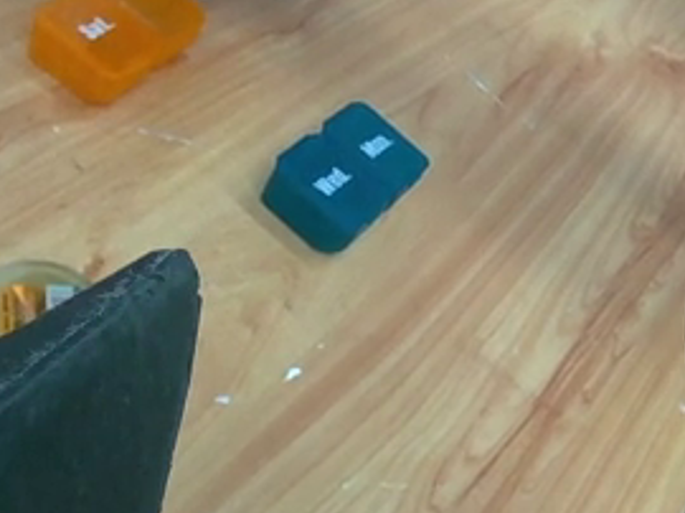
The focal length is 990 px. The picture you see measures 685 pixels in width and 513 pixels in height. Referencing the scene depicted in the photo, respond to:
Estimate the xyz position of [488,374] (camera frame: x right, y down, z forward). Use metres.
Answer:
(0.054, 0.043, 0.366)

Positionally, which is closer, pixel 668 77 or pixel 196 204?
pixel 196 204

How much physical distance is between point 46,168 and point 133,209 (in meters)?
0.031

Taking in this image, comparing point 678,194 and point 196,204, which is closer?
point 196,204

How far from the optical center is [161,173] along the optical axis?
360 mm

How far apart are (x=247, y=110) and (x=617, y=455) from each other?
0.635 ft

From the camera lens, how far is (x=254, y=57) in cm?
41.3

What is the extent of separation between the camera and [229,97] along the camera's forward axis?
0.394 metres

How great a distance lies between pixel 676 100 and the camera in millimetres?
519

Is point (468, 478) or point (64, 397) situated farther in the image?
point (468, 478)

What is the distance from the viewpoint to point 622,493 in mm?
358

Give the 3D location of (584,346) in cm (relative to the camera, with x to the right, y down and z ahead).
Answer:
(9.6, 3.5, 39.2)

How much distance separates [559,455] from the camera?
35.7 cm

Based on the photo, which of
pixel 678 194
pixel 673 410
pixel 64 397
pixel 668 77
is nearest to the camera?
pixel 64 397

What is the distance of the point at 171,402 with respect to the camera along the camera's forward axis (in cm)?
14.4

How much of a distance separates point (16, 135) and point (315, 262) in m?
0.112

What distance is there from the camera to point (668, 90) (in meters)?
0.522

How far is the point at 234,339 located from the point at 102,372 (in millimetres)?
220

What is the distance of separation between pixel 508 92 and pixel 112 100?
0.192 metres

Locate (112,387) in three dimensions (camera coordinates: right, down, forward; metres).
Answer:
(-0.026, 0.015, 0.119)

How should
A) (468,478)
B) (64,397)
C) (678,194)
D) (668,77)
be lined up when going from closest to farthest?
(64,397) → (468,478) → (678,194) → (668,77)

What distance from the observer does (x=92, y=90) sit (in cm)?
35.8

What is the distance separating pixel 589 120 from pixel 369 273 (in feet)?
0.563
